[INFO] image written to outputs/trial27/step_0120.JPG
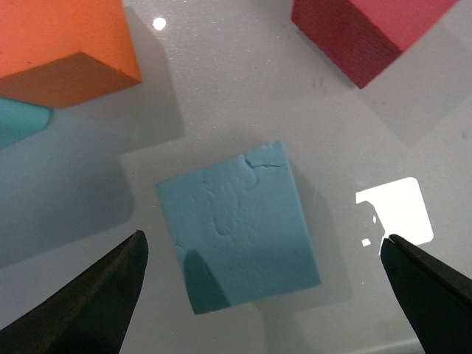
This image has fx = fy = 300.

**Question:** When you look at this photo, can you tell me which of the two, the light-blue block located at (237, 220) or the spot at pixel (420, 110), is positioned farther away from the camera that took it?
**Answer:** For the light-blue block located at (237, 220) versus the spot at pixel (420, 110), the deeper object is the spot at pixel (420, 110).

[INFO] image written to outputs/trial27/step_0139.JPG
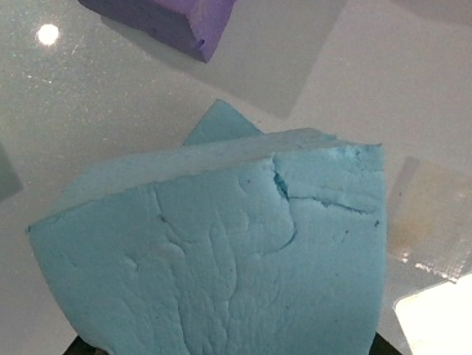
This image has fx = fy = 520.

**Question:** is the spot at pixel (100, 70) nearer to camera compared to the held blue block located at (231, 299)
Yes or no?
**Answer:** no

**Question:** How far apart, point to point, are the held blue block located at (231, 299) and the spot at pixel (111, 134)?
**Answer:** The distance separating the held blue block located at (231, 299) and the spot at pixel (111, 134) is roughly 159mm.

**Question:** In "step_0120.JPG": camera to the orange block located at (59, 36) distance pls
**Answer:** Along the camera's viewing axis, the orange block located at (59, 36) is 131mm out.

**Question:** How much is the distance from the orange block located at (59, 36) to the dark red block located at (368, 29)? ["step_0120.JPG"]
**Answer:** The actual distance between the orange block located at (59, 36) and the dark red block located at (368, 29) is close to 135mm.

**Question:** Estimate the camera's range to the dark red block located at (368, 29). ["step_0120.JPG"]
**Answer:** The dark red block located at (368, 29) is at a depth of 120mm.

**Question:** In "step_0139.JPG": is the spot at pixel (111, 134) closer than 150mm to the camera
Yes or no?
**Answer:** no

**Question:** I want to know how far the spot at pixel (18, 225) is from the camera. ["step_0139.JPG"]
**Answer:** The spot at pixel (18, 225) sits 225mm from the camera.

